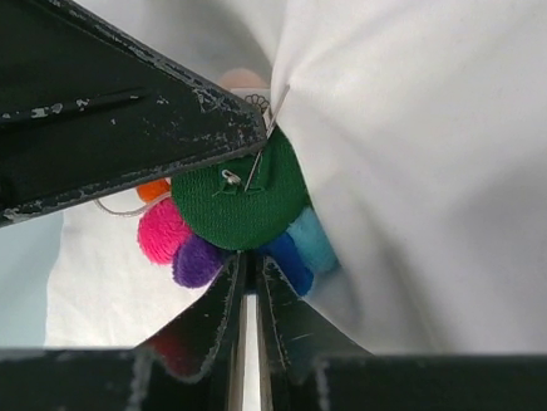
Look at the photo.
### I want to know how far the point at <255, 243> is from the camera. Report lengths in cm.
Somewhere near 14.1 cm.

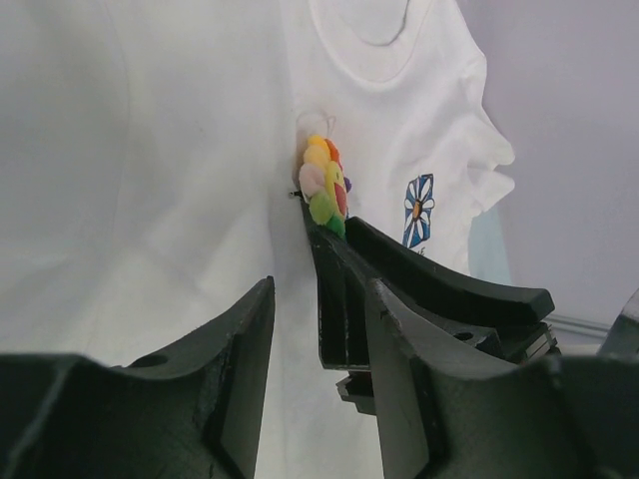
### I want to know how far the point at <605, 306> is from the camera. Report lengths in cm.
Somewhere near 83.1 cm.

